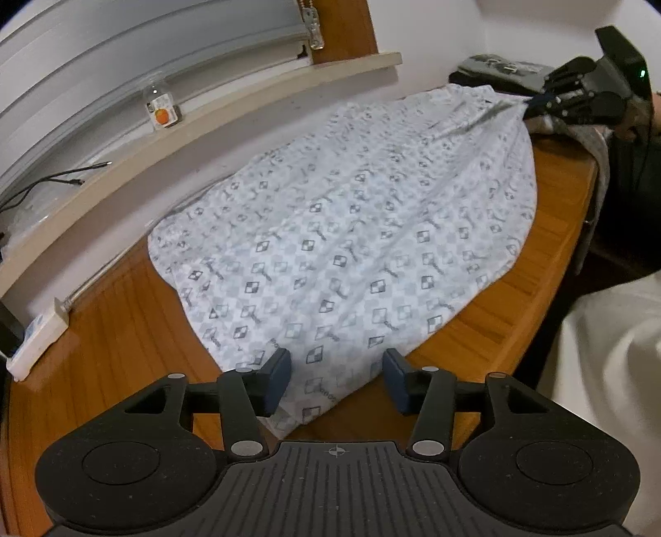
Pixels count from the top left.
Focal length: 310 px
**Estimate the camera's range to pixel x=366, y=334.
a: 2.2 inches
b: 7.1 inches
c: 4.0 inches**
b

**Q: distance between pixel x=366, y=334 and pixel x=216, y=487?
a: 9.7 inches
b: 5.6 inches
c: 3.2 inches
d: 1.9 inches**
b

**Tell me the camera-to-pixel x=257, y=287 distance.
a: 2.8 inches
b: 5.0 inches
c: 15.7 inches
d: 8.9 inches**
d

